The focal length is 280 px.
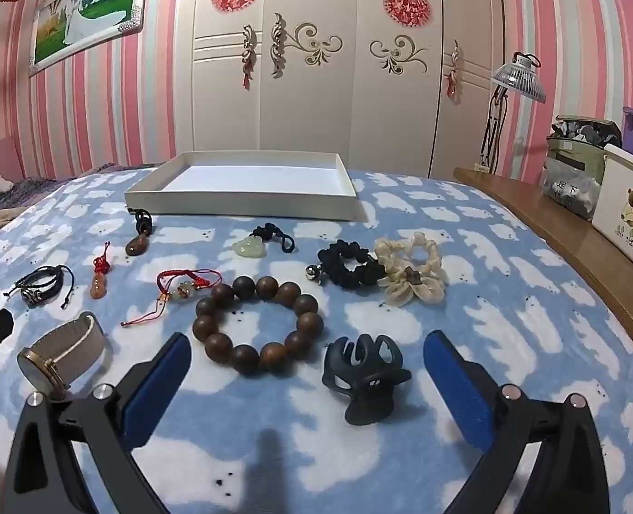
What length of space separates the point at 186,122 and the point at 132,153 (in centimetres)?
97.6

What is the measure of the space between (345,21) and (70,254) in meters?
1.27

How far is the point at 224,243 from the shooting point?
0.30 metres

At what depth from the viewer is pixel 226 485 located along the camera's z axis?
4.05 inches

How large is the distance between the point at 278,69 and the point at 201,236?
1.02 metres

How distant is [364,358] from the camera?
0.15 metres

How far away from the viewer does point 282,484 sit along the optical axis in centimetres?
10.8

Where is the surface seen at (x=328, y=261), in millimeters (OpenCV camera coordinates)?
(11, 4, 259)

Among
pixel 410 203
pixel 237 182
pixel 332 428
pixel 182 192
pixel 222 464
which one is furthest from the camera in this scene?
pixel 237 182

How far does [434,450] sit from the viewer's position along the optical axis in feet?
0.41

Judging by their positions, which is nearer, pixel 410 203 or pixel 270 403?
pixel 270 403

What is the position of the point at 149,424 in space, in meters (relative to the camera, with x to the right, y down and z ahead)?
(-0.051, 0.053, 0.065)

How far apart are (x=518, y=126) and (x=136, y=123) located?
2375mm

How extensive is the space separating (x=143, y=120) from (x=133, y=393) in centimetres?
213.1

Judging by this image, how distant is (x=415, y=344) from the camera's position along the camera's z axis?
0.645ft

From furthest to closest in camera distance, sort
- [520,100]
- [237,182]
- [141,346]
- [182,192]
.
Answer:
[520,100] → [237,182] → [182,192] → [141,346]

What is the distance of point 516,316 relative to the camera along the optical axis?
220 mm

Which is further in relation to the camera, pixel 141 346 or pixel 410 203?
pixel 410 203

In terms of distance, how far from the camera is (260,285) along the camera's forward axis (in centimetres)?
22.6

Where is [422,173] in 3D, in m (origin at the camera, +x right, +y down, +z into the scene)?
(0.518, -0.400, 1.258)

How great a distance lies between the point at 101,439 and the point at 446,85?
4.754 feet

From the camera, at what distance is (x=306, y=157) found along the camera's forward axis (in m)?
0.55

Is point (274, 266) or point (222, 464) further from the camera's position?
point (274, 266)
